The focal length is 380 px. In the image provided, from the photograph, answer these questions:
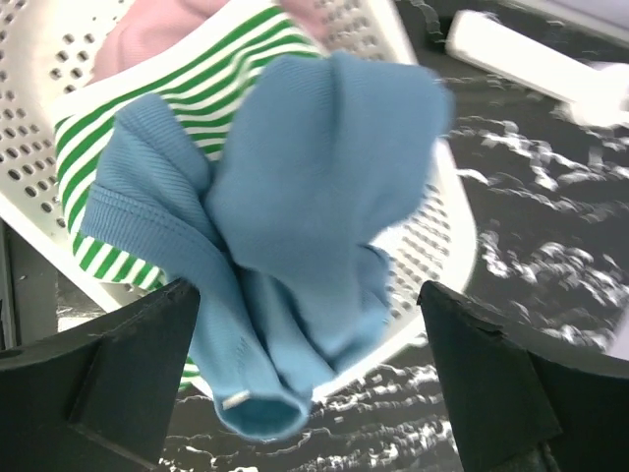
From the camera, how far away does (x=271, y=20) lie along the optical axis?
196mm

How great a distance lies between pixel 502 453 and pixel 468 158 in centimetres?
33.3

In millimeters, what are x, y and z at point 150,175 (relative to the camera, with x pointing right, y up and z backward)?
(-67, 26, -154)

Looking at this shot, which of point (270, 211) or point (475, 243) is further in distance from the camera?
point (475, 243)

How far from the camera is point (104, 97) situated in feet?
0.66

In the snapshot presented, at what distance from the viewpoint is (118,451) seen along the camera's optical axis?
0.09 m

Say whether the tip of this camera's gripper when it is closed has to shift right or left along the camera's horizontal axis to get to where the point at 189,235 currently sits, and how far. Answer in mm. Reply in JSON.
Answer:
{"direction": "left", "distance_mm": 50}

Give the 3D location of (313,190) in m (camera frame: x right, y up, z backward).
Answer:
(-0.001, 0.021, -0.164)

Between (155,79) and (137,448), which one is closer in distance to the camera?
(137,448)

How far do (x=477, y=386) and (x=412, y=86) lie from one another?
0.415ft

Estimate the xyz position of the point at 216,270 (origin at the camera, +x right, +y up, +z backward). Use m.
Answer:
(-0.042, -0.013, -0.161)

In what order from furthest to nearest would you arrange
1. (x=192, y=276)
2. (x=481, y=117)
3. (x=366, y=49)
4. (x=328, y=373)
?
(x=481, y=117) > (x=366, y=49) > (x=328, y=373) > (x=192, y=276)

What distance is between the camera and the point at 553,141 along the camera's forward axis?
396 millimetres

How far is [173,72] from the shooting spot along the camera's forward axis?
20.2cm

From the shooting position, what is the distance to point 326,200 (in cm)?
16.4

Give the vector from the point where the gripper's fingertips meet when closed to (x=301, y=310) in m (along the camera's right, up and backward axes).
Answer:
(-0.005, -0.012, -0.023)

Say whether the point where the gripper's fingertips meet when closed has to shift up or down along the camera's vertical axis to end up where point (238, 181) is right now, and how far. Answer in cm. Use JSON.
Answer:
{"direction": "up", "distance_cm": 4.4}

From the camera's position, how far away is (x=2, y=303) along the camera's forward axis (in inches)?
12.08

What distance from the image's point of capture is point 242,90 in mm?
194

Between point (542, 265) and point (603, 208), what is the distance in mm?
99

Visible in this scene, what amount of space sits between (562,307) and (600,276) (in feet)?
0.21

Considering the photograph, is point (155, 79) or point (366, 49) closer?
point (155, 79)

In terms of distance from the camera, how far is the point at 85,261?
0.691 ft

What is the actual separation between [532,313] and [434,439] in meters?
0.22

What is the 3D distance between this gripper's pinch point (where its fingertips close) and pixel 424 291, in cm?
4.5

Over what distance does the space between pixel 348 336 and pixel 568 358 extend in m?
0.12

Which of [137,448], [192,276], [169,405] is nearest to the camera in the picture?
[137,448]
